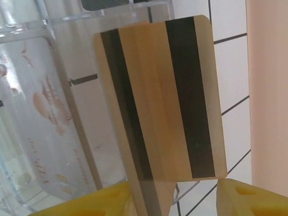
[request] What's the forward offset of the tan-gold credit card seen at (x=160, y=104) from the fingertips along the tool axis? A rough figure will do. Answer in a sentence.
[reply] The remaining forward travel before the fingers are even with the tan-gold credit card seen at (x=160, y=104) is 0.03 meters.
[request] Sideways and up-down adjustment to point the claw at the tan-gold credit card seen at (x=160, y=104)? A rough figure will do. Answer in a sentence.
[reply] To point right at the tan-gold credit card seen at (x=160, y=104), I need to shift 0.01 meters to the left and 0.02 meters up.
